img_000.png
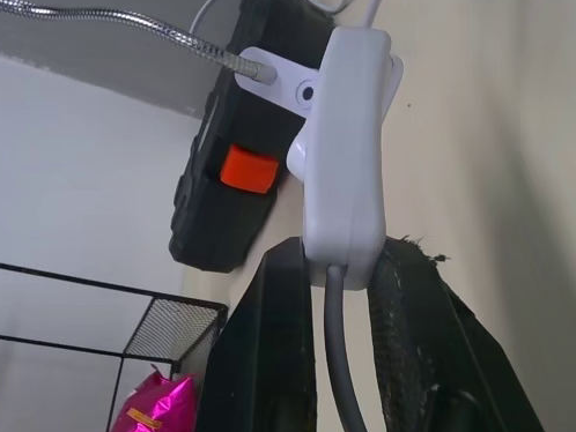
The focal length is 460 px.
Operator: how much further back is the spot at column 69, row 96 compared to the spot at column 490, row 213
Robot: 0.660 meters
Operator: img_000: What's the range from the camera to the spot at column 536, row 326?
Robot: 0.130 meters
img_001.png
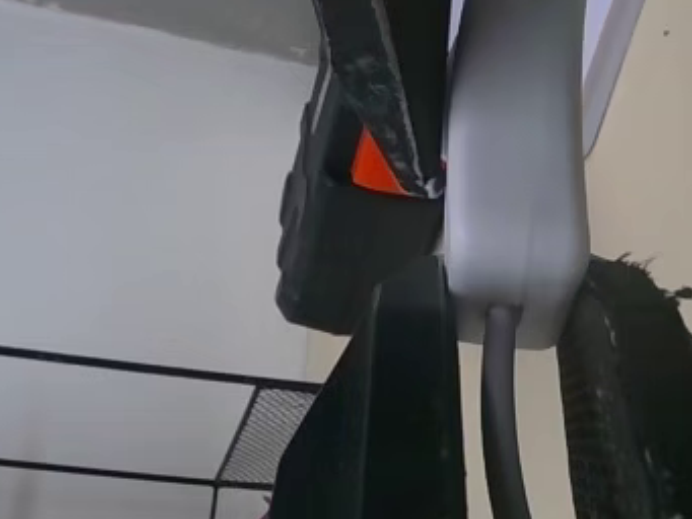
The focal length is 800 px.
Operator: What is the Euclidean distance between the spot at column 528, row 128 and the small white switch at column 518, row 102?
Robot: 0.003 meters
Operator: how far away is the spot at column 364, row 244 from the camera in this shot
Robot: 0.399 meters
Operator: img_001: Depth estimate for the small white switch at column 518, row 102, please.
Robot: 0.083 meters
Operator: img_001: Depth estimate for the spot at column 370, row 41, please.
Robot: 0.074 meters
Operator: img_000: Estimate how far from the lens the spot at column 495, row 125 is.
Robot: 0.165 meters
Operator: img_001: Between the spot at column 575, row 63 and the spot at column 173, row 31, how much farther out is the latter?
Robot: 0.804 meters
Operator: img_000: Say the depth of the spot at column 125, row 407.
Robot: 0.443 meters
